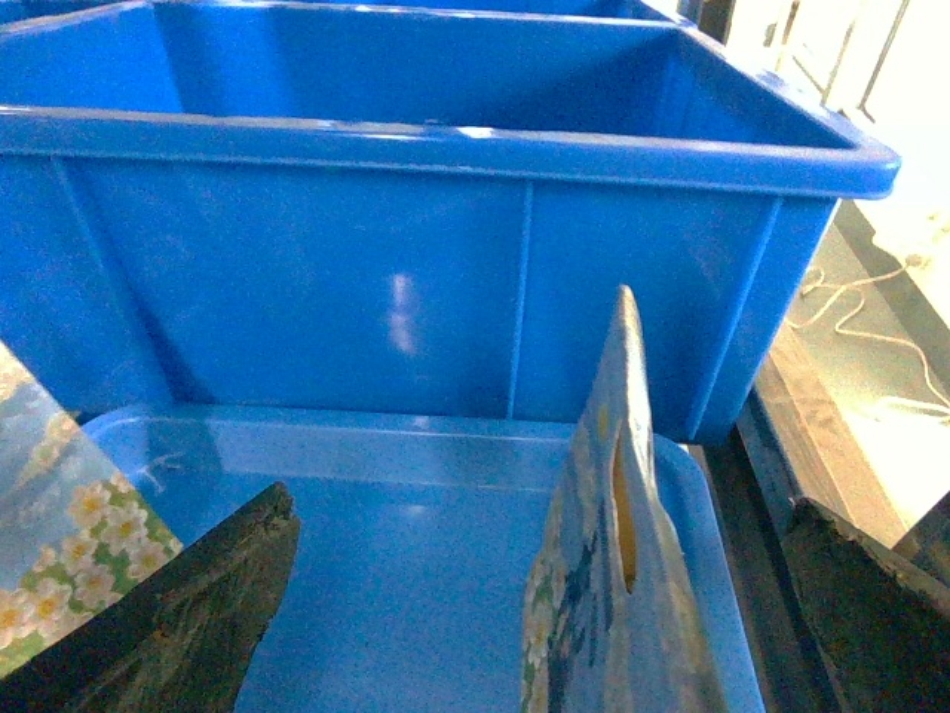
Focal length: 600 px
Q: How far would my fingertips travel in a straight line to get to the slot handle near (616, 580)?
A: ~4.0 centimetres
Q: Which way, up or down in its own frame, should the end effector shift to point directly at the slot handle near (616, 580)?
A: down
